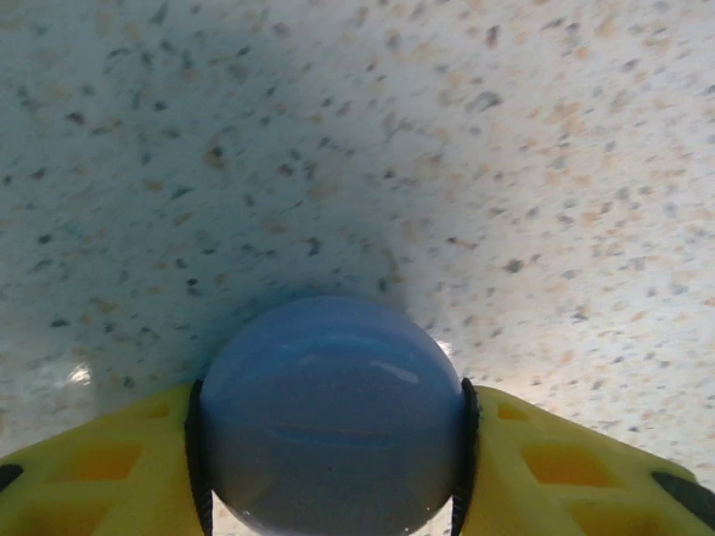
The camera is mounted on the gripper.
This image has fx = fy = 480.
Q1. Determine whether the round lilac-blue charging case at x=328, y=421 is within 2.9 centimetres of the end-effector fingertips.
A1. Yes

